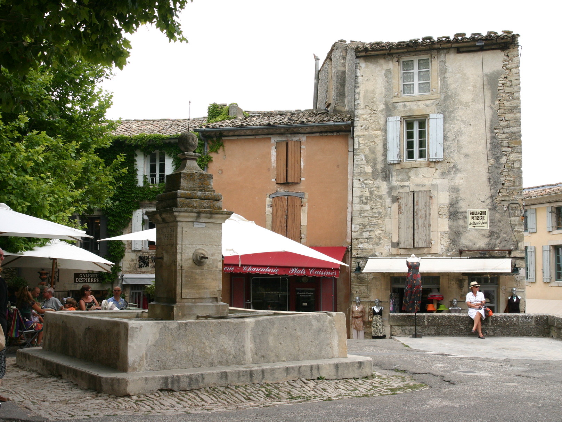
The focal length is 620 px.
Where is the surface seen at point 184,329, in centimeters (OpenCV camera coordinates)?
(-108, 132, 694)

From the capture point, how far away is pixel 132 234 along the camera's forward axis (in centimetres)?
1204

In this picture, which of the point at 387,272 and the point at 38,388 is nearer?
the point at 38,388

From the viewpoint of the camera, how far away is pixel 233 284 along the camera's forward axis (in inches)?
915

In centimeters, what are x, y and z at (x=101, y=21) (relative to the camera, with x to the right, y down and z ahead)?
(-233, -245, 803)

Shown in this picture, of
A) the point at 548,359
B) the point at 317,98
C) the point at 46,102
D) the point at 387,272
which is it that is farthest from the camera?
the point at 317,98

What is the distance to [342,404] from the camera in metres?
6.30

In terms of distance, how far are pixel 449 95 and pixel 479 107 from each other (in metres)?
1.10

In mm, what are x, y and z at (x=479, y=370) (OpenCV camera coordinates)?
(2714, 2178, 8501)

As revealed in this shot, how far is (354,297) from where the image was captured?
72.5ft

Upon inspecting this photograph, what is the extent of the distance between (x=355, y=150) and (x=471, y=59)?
5.19 meters

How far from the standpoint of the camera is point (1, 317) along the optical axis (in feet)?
19.8

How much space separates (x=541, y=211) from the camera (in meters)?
31.5

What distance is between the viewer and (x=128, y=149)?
84.6 feet

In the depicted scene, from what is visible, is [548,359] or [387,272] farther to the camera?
[387,272]

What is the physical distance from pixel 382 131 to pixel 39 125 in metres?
11.6

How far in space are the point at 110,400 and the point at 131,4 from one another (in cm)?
480

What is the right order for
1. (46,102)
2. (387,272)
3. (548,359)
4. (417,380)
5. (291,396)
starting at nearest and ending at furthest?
(291,396), (417,380), (548,359), (46,102), (387,272)

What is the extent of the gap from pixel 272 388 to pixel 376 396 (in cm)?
115

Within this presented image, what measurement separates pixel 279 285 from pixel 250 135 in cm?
592

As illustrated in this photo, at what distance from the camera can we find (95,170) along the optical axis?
19.6 meters

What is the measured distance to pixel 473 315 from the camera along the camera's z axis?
44.8ft

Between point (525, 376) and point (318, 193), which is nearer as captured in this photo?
point (525, 376)
